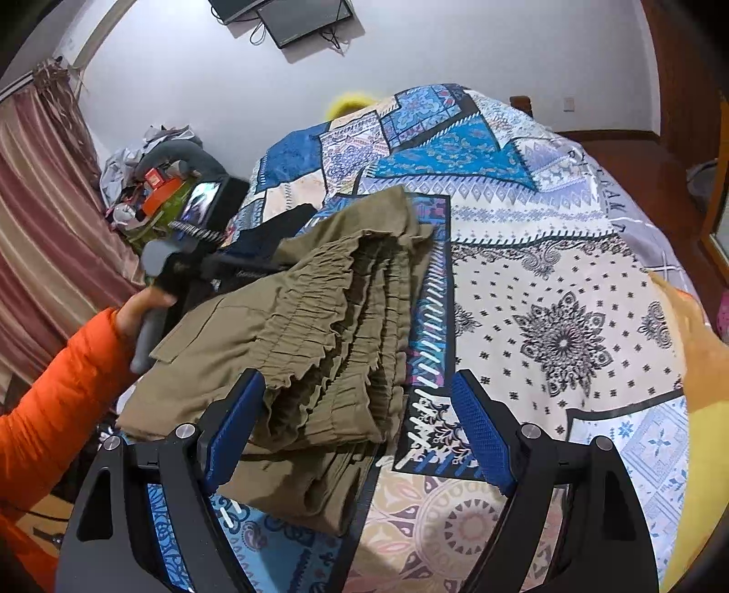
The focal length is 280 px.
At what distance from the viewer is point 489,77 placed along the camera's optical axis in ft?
3.211

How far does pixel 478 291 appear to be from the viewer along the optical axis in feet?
0.784

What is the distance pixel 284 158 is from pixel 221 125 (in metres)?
1.054

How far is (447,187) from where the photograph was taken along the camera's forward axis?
0.335 meters

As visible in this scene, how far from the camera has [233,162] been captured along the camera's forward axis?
4.847 feet

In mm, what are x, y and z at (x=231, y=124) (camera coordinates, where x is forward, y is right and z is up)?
(1278, -727, 1032)

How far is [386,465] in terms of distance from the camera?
12.4 centimetres

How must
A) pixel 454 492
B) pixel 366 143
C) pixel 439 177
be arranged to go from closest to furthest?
pixel 454 492 → pixel 439 177 → pixel 366 143

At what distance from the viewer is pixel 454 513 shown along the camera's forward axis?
3.84 inches

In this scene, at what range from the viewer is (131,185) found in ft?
4.269

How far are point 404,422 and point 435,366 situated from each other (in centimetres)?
4.5

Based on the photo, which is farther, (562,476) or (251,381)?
(251,381)

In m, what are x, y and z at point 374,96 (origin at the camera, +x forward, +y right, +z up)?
(1.165, 0.091, 1.056)

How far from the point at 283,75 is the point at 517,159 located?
1342 millimetres

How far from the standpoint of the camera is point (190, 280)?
0.217m

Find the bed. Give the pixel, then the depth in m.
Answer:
(570,292), 0.212 m

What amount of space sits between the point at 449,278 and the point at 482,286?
0.034 m

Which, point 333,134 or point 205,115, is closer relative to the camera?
point 333,134

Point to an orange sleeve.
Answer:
(55,397)
